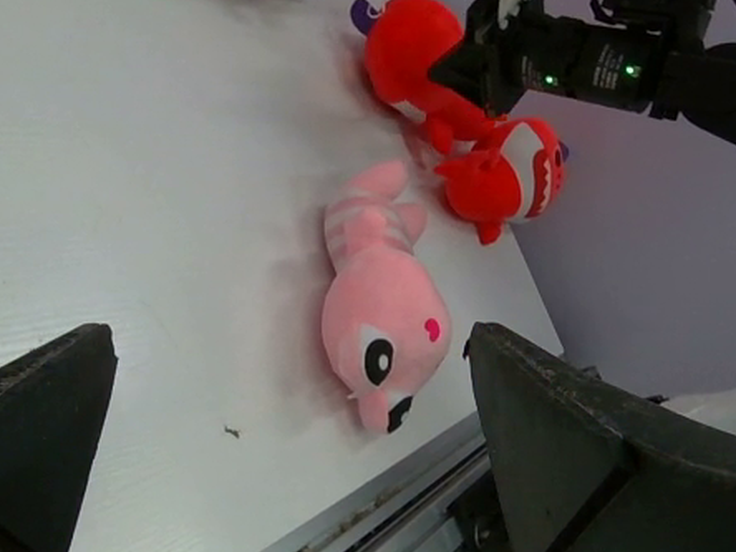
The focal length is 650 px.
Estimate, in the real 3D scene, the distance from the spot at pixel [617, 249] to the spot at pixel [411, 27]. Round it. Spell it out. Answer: thirty-nine centimetres
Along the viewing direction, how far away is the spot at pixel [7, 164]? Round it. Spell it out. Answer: thirty-four centimetres
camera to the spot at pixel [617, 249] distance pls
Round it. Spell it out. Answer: eighty-one centimetres
